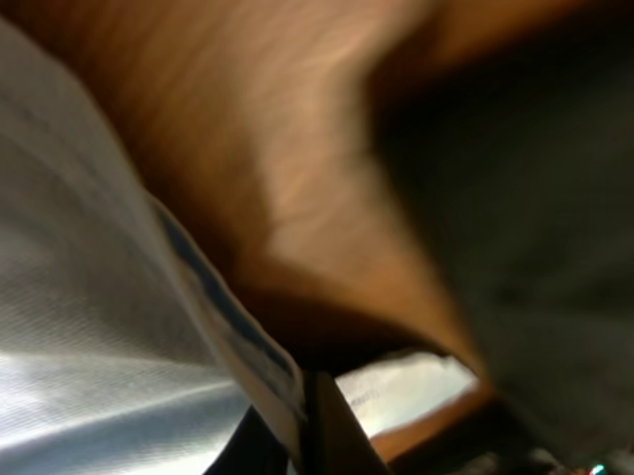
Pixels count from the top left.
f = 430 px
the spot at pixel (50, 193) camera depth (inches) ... 2.9
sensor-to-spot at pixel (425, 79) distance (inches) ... 3.3
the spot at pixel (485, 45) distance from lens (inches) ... 3.3
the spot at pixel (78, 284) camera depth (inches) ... 3.3
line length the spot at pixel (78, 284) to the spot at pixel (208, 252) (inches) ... 1.1
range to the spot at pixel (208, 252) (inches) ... 3.8
